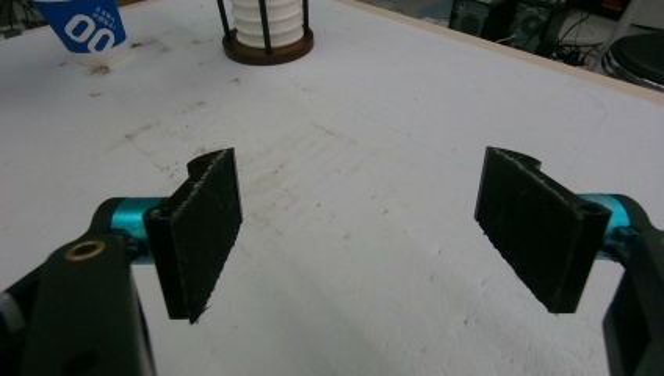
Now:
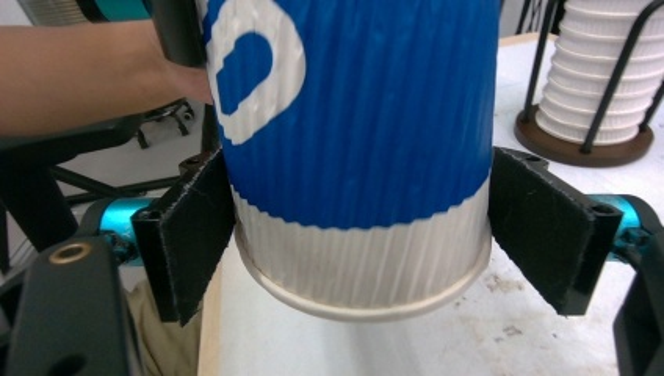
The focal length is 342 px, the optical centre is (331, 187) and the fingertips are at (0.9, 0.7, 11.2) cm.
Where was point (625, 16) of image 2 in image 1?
out of view
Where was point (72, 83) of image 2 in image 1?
out of view
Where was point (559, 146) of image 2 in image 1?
[253, 52]
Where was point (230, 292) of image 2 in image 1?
out of view
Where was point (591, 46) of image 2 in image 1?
out of view
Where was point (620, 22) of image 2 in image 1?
out of view
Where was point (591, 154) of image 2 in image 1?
[273, 54]
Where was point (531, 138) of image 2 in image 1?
[233, 51]
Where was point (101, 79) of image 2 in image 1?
out of view
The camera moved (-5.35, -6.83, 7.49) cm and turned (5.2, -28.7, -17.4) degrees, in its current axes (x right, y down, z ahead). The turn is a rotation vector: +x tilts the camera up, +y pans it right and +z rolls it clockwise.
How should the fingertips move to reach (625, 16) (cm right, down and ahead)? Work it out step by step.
Same point in image 1: out of view, so can't triangulate
Depth by eye ≈ 23.1 cm
Right of the camera ≈ 20.0 cm
Down from the camera ≈ -11.7 cm
From the fingertips = (right, down, depth) − fingertips = (20.0, -11.7, 23.1) − (0.9, 0.7, 11.2) = (19.1, -12.4, 11.9) cm
Would closing now pinch that exact spot? no
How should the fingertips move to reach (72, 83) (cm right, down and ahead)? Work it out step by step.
Same point in image 1: out of view, so can't triangulate
Depth by eye ≈ 24.9 cm
Right of the camera ≈ -19.1 cm
Down from the camera ≈ -7.6 cm
From the fingertips = (right, down, depth) − fingertips = (-19.1, -7.6, 24.9) − (0.9, 0.7, 11.2) = (-20.0, -8.3, 13.7) cm
Would closing now pinch that exact spot? no
